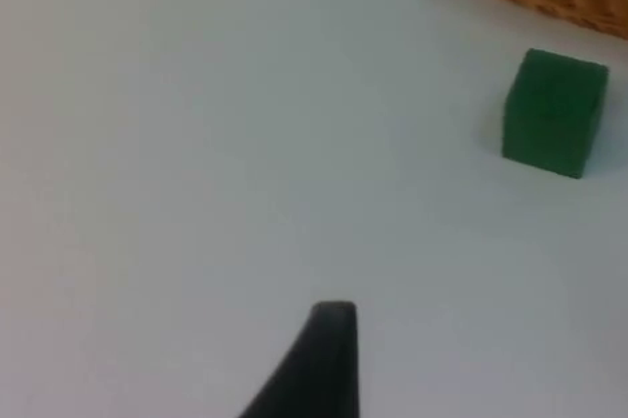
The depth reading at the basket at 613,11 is 52.5 centimetres.
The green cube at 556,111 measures 5.1 centimetres across.
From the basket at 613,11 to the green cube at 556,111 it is 11.1 centimetres.
